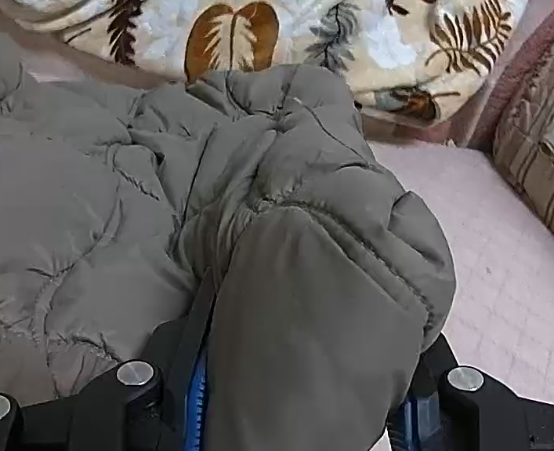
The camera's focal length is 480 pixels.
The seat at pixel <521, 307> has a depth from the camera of 41.1 centimetres.
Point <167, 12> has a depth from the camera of 53.2 centimetres.
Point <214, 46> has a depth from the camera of 54.1 centimetres.
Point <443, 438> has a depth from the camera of 7.2 centimetres.
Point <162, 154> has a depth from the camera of 15.4 centimetres.
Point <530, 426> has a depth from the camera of 6.6 centimetres.
